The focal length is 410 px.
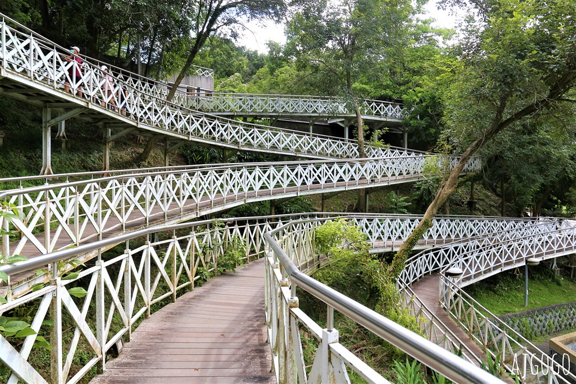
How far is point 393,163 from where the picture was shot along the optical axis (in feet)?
60.6

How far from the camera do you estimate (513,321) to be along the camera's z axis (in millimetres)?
14617

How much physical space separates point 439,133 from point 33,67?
21.4 metres

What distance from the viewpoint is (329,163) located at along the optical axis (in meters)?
16.4

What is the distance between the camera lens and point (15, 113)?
13.0 meters

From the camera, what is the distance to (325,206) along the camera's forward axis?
19.7m

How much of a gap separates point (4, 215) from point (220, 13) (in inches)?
585

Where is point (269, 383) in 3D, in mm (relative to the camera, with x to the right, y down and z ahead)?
(-161, 1642, 3506)

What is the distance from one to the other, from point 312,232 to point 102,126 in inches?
299

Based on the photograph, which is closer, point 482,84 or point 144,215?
point 144,215

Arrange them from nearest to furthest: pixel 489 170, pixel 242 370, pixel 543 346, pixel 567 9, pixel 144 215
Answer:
pixel 242 370
pixel 144 215
pixel 567 9
pixel 543 346
pixel 489 170

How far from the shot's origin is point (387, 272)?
10750mm

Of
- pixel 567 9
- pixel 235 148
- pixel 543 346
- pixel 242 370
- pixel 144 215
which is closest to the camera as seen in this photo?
pixel 242 370

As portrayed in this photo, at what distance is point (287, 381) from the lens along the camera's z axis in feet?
8.64

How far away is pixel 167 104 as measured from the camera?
1447 centimetres

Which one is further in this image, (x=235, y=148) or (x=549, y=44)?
(x=235, y=148)

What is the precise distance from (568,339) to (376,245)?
20.4ft

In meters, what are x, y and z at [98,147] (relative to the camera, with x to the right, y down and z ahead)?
(-6.85, -1.63, 14.77)

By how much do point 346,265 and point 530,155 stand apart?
12.4 m

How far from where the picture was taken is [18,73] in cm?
858

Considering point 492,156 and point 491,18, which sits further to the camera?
point 492,156

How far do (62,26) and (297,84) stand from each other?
33.2ft

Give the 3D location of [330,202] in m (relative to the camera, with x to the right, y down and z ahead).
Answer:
(2.15, 0.55, 20.44)
